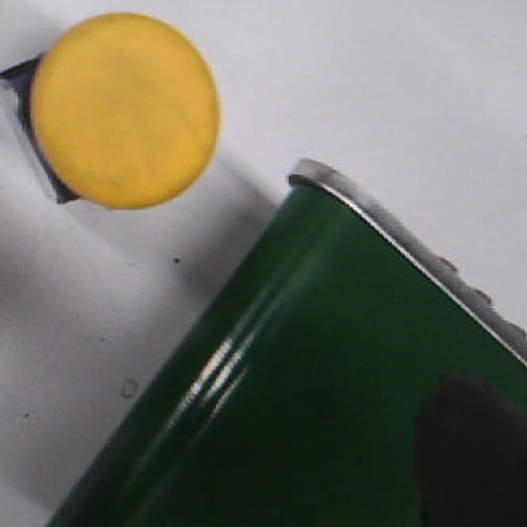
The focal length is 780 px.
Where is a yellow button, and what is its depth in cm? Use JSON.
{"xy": [124, 99], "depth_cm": 15.4}
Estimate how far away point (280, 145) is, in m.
0.248
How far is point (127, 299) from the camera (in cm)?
23.7
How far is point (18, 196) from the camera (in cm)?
22.4
